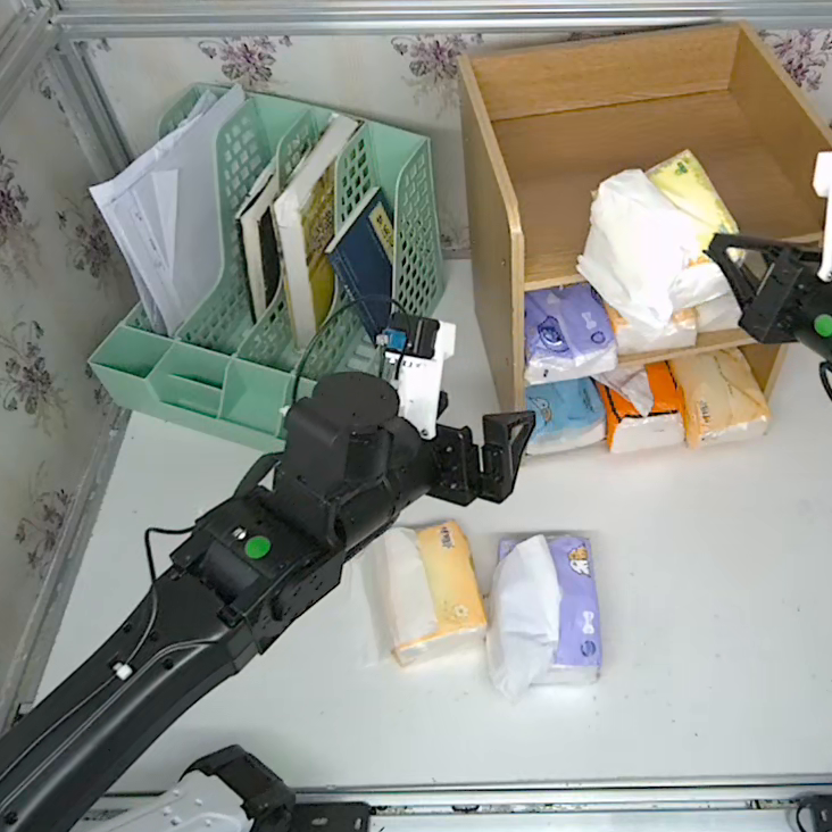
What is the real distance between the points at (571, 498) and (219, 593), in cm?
54.7
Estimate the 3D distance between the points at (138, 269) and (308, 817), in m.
0.596
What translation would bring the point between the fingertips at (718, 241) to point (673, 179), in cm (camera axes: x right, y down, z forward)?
-3.1, -5.6, 3.2
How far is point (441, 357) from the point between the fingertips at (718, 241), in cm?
24.0
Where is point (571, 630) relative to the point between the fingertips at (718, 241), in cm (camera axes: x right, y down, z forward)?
-11.2, 36.6, 15.1
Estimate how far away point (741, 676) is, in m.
0.847
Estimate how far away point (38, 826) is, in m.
0.409
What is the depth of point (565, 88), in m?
0.905
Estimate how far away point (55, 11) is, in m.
0.939
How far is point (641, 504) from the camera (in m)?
0.984
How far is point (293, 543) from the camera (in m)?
0.519
